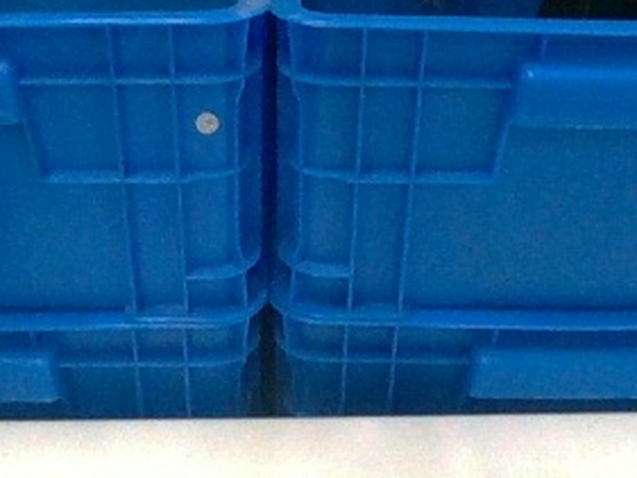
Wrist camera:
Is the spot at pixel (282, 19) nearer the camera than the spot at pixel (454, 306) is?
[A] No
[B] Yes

B

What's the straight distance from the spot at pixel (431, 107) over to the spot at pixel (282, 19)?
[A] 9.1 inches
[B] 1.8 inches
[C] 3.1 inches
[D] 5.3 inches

C

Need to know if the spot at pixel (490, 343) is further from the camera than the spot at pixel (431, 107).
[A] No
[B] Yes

B

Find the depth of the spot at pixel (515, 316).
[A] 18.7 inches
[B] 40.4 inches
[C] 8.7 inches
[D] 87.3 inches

A

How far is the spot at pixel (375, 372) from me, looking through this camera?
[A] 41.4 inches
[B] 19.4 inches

B

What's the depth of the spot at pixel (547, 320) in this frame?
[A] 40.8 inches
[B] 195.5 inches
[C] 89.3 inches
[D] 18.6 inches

D

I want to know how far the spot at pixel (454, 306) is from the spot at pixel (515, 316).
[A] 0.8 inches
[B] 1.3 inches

B

